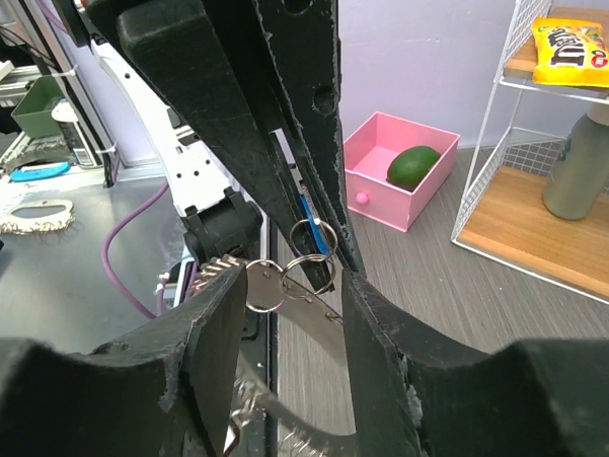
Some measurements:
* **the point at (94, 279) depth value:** 57.7 cm
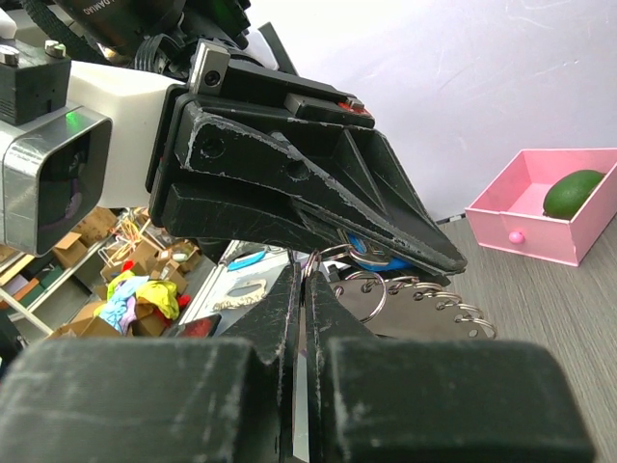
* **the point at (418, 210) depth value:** 17.4 cm
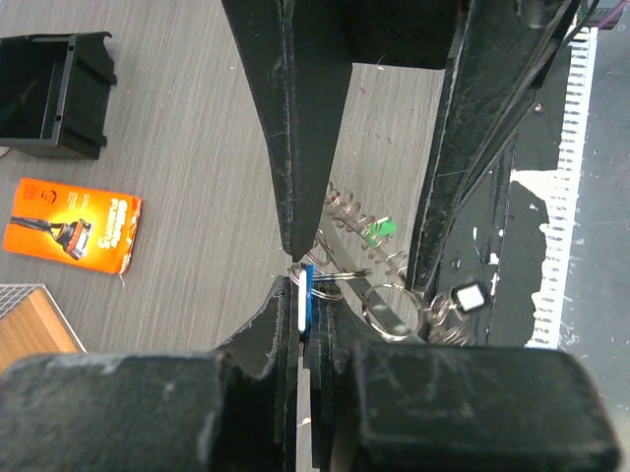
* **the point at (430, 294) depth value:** 42.7 cm
